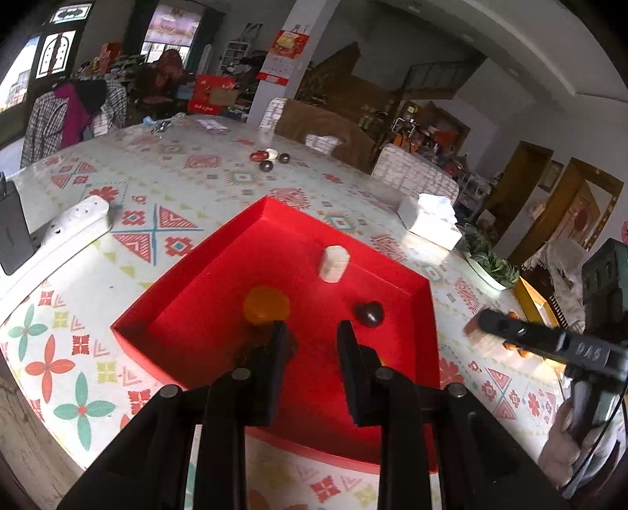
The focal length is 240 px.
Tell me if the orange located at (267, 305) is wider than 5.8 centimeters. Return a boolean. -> false
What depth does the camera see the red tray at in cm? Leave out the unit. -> 15.3
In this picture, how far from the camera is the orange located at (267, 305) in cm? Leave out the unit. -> 16.8
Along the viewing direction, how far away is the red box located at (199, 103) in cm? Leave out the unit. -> 193.4
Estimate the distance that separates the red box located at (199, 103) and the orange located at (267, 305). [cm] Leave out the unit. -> 273.7
